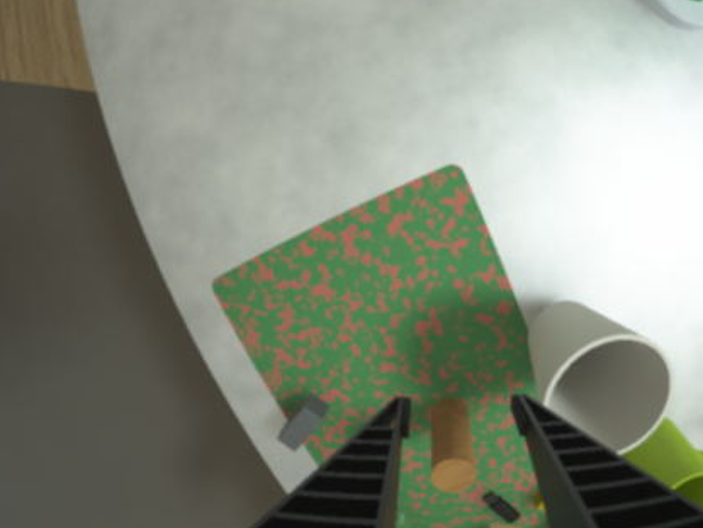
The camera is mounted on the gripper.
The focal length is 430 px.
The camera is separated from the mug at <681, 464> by 23.6 cm.
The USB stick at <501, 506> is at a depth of 33.9 cm.
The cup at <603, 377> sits 27.0 cm from the camera.
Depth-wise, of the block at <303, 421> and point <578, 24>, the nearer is point <578, 24>.
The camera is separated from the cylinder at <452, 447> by 26.6 cm.
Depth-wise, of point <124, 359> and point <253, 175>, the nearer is point <253, 175>.
